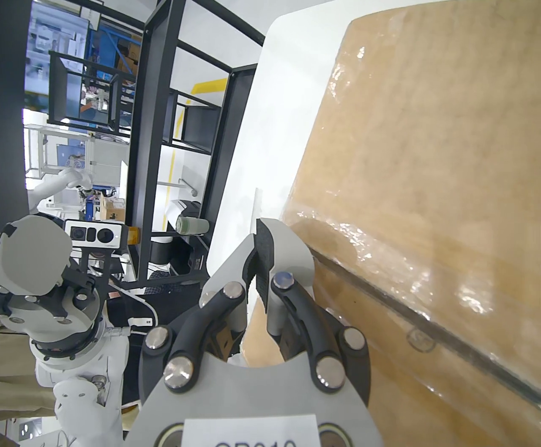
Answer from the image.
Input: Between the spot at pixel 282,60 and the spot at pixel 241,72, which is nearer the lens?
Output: The spot at pixel 282,60
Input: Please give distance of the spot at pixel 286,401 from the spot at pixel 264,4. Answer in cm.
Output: 194 centimeters
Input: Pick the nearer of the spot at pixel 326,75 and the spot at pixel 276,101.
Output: The spot at pixel 326,75
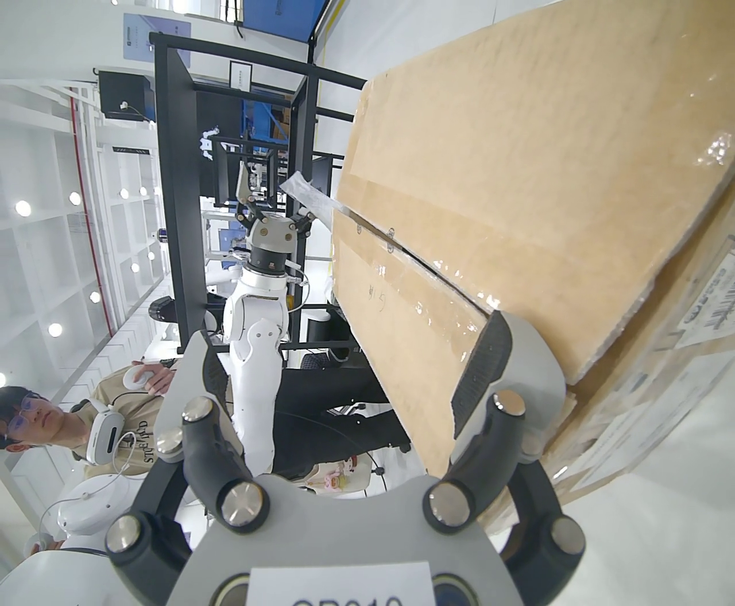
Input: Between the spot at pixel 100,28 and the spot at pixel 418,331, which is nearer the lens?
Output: The spot at pixel 418,331
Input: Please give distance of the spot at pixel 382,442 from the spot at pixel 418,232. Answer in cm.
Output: 92 centimeters
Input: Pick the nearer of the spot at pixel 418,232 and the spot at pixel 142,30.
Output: The spot at pixel 418,232
